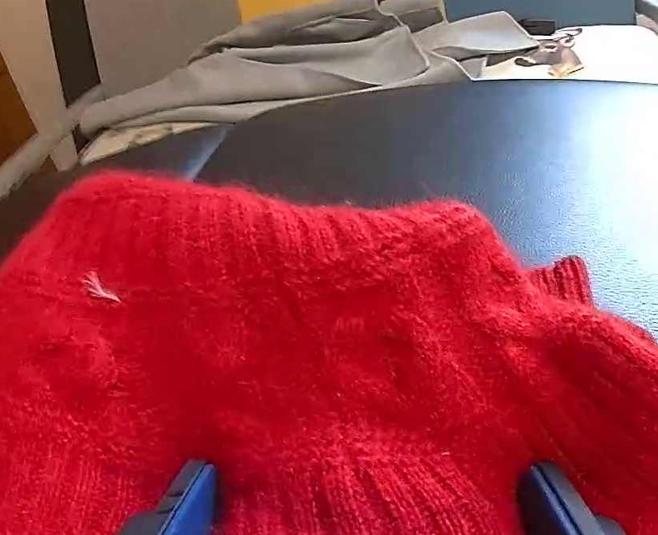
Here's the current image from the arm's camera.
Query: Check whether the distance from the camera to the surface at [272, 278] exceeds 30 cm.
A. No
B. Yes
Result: A. No
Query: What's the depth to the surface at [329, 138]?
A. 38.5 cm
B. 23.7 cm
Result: A. 38.5 cm
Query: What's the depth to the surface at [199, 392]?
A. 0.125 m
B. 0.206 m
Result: A. 0.125 m
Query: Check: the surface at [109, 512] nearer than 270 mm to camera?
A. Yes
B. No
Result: A. Yes
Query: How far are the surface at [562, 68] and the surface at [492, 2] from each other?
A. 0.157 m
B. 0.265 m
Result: B. 0.265 m
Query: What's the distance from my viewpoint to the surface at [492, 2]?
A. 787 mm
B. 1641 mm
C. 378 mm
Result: A. 787 mm
